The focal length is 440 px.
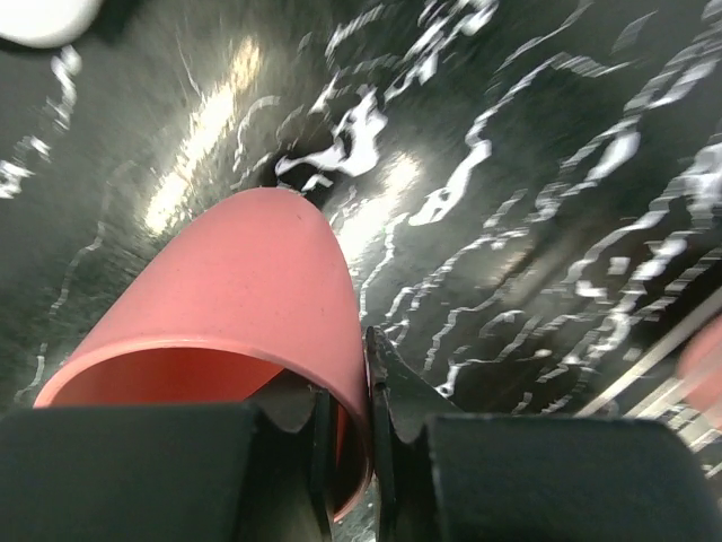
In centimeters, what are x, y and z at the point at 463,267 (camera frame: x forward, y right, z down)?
(24.4, 5.6, -0.4)

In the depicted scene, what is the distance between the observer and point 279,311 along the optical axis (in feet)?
0.298

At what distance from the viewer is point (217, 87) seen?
197 mm

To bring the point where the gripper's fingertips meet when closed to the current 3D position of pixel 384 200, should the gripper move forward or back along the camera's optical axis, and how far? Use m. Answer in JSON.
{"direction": "forward", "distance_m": 0.076}

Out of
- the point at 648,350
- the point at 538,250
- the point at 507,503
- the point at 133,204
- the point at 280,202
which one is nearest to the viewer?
the point at 507,503

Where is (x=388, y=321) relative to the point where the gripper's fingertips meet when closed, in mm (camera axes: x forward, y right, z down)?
(109, 17, 8)

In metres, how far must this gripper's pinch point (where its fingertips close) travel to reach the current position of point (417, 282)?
0.104

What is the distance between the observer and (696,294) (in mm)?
260

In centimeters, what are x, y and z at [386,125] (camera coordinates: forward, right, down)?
(20.8, 1.1, -7.1)

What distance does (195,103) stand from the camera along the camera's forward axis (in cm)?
19.9

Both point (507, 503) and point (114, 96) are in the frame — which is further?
point (114, 96)

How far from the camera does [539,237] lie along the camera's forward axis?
0.783ft

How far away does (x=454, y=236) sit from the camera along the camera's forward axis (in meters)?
0.236

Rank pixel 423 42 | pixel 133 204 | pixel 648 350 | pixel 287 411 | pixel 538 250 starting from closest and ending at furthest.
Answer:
pixel 287 411 < pixel 423 42 < pixel 133 204 < pixel 538 250 < pixel 648 350

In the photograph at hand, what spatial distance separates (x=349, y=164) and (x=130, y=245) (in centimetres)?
12.2

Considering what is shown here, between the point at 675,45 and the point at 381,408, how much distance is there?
0.222m

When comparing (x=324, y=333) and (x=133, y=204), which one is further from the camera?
(x=133, y=204)

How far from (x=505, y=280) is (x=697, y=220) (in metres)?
0.108

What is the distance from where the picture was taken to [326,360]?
90 mm

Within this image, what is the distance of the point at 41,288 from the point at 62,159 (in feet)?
0.251

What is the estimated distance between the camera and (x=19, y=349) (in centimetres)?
25.4

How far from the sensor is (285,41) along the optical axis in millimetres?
190

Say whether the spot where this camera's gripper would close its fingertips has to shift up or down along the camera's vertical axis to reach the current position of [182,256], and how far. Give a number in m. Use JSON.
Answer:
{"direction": "up", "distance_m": 0.024}

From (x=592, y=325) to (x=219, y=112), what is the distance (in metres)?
0.241

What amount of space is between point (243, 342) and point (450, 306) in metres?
0.191

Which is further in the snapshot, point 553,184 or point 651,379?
point 651,379

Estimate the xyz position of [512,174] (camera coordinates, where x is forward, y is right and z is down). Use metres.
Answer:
(0.222, 0.076, -0.051)
